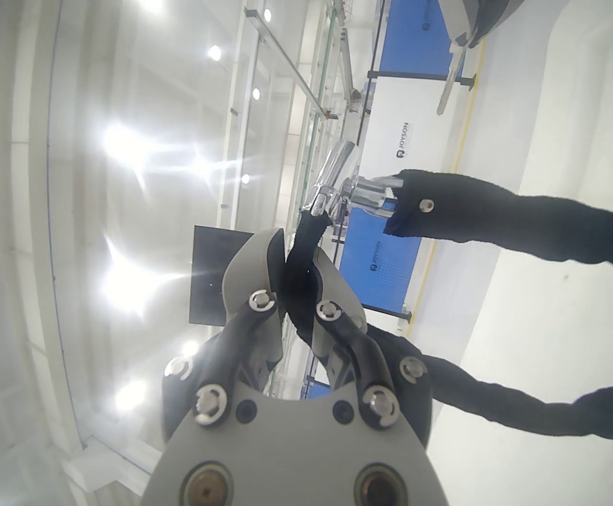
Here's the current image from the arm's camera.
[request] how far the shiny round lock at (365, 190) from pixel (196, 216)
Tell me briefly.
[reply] Somewhere around 4.66 meters.
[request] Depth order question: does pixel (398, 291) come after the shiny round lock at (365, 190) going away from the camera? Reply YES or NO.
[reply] YES
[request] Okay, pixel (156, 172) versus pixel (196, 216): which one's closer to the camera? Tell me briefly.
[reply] Pixel (156, 172), it seems.
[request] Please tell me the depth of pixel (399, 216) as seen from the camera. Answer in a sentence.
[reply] That's 0.11 meters.
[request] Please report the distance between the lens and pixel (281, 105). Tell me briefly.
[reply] 4.95 meters from the camera.
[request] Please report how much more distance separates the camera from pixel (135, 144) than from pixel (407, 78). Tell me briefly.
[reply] Approximately 0.80 meters.
